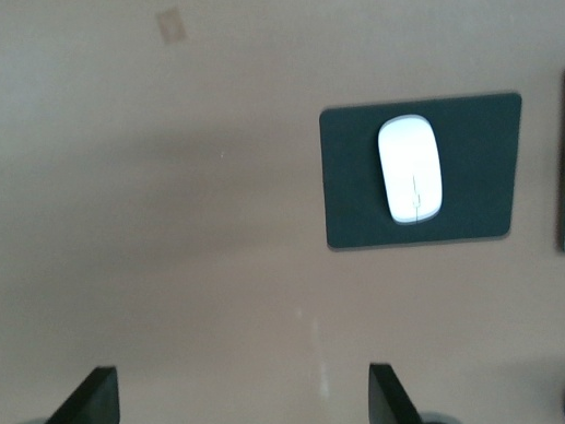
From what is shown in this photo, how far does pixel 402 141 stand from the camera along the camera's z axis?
1.430 ft

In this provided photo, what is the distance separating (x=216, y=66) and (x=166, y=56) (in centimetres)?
5.2

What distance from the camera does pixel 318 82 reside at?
43.3cm

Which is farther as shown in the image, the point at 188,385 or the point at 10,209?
the point at 188,385

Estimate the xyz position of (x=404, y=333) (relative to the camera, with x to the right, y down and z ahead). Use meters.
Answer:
(0.153, 0.152, 0.531)

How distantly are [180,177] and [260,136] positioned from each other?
100 millimetres

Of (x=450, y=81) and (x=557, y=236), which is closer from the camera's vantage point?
(x=450, y=81)

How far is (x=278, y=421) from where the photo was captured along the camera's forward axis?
580 millimetres

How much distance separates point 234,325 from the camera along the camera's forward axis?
529 mm

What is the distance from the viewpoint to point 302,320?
52.6 centimetres

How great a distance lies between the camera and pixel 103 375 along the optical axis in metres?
0.138

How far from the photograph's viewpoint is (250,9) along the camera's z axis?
0.410 meters

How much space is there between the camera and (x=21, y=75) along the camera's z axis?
43.1cm

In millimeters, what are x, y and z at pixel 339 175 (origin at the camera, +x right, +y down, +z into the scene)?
(62, -40, 465)

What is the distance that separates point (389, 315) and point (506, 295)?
14.1cm

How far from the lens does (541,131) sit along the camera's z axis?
17.62 inches

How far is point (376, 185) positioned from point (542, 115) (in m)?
0.183

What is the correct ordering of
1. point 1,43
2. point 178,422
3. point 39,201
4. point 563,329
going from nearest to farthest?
point 1,43
point 39,201
point 563,329
point 178,422

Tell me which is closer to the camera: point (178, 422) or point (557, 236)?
point (557, 236)

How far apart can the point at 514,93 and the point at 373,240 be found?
21.1cm

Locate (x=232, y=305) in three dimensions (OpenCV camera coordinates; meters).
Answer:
(-0.062, 0.115, 0.520)

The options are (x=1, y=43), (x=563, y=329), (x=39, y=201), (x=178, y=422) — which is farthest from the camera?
(x=178, y=422)

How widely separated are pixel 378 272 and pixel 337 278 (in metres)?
0.049
